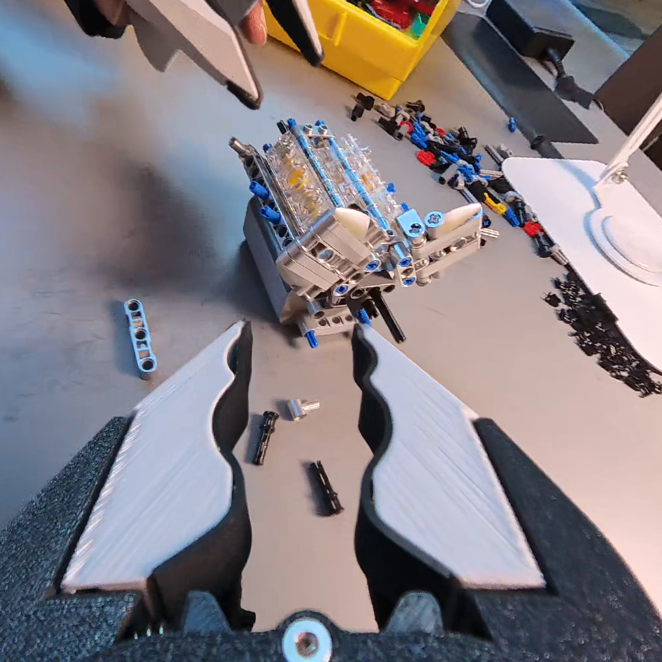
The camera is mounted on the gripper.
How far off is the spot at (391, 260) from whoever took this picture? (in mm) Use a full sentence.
The spot at (391, 260) appears at a camera distance of 184 millimetres.

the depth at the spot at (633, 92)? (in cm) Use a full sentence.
The range from the camera to the spot at (633, 92) is 199.2 centimetres.

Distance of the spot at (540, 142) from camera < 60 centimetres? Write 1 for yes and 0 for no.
1

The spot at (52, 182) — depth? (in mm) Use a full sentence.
The camera is separated from the spot at (52, 182) by 229 millimetres.

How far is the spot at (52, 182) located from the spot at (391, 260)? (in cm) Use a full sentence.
The actual distance between the spot at (52, 182) and the spot at (391, 260) is close to 18.8 centimetres.

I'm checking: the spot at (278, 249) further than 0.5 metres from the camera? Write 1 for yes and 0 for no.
0

